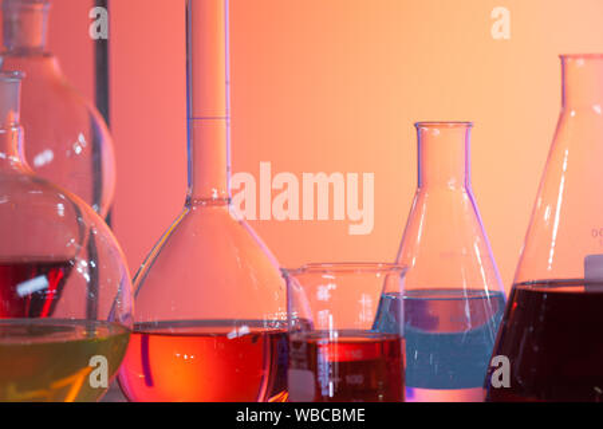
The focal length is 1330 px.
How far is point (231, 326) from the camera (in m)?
0.775
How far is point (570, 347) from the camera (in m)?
0.689
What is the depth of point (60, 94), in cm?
95.4
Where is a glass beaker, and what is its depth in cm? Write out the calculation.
Pixel: (448, 272)
Endpoints: (442, 122), (450, 398)
Size in the image = √((450 - 442)² + (398 - 122)²) = 276 px
True size ≈ 17.0 cm
Distance = focal length · true size / size in the image = 1330 · 17.0 / 276 = 81.9 cm
